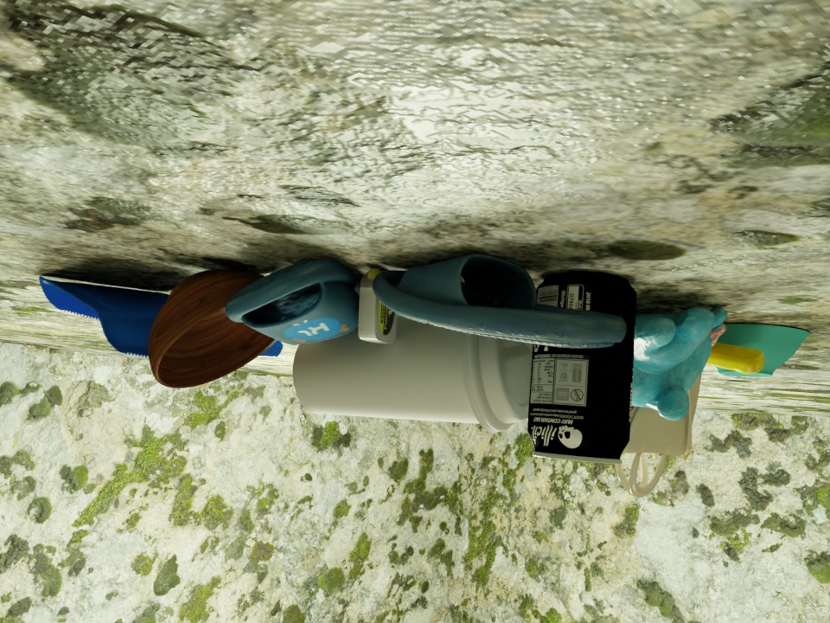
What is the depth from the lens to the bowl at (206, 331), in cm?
76.0
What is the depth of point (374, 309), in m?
0.684
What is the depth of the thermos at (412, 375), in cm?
76.8
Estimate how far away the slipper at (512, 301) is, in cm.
60.3
